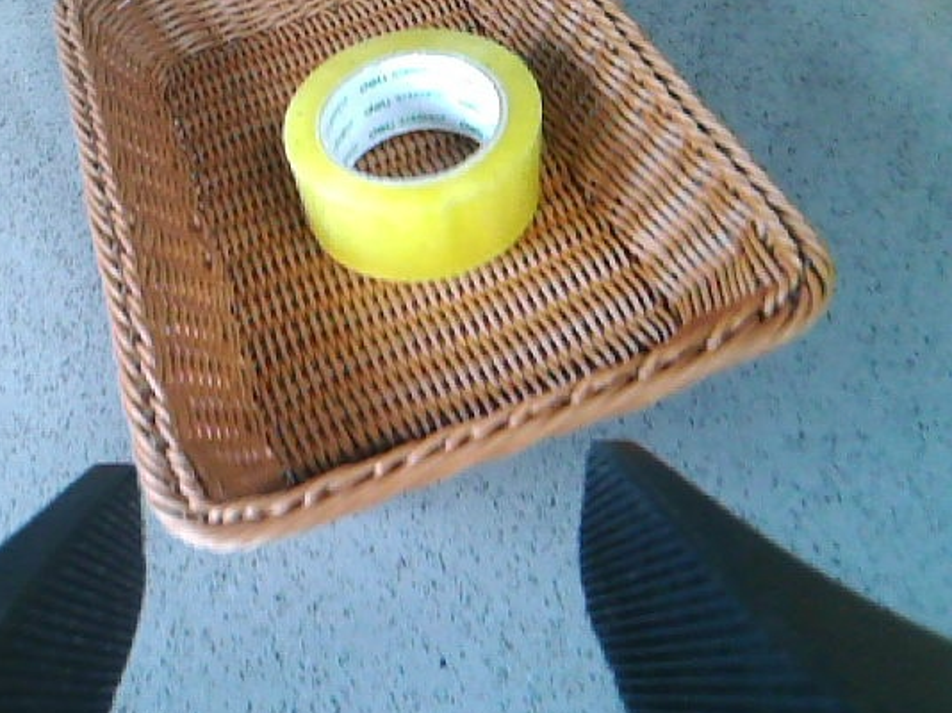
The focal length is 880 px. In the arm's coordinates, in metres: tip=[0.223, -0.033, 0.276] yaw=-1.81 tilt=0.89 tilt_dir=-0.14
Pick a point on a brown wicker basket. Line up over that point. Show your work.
Brown wicker basket: pixel (298, 391)
Where the gripper would land: (434, 703)
Gap right in the image ≈ -0.053 m
Gap up in the image ≈ 0.112 m
Image right, in the arm's axes = (cos(yaw), sin(yaw)) = (cos(-1.81), sin(-1.81)) = (-0.237, -0.972)
Image up, in the arm's axes = (-sin(yaw), cos(yaw)) = (0.972, -0.237)
Move = gap right · image right + gap up · image up = -0.053 · (-0.237, -0.972) + 0.112 · (0.972, -0.237) = (0.121, 0.025) m
Target = tip + move = (0.223, -0.033) + (0.121, 0.025) = (0.344, -0.008) m
Length of the move = √(0.121² + 0.025²) = 0.124 m
Already lined up (within 0.02 m)? 0.124 ≥ 0.02, so no
